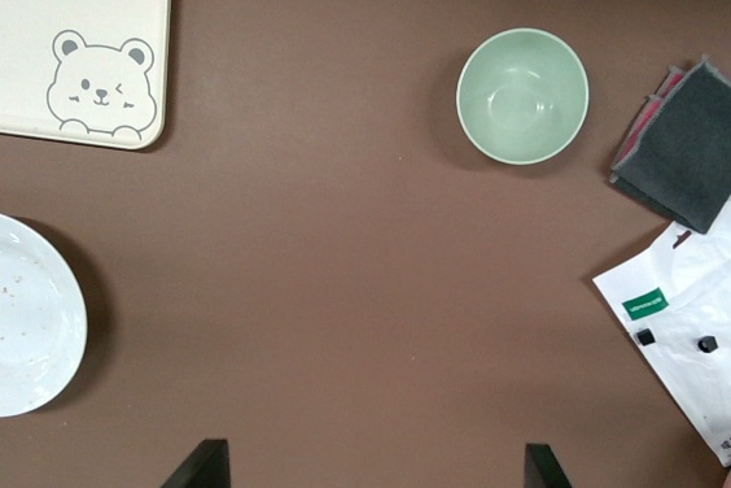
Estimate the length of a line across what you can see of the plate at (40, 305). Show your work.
Physical size: about 18.1 cm
Edges: (41, 238), (41, 405)
Size in the image = 405 - 238 = 167 px
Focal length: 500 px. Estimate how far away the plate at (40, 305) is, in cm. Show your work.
Distance from the camera = focal length * physical size / size in the image = 500 * 18.1 / 167 = 54.2 cm
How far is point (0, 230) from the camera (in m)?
0.514
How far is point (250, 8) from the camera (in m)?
0.504
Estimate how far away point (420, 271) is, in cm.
53.7
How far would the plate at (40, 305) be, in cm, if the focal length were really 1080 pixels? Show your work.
Distance from the camera = focal length * physical size / size in the image = 1080 * 18.1 / 167 = 117.1 cm
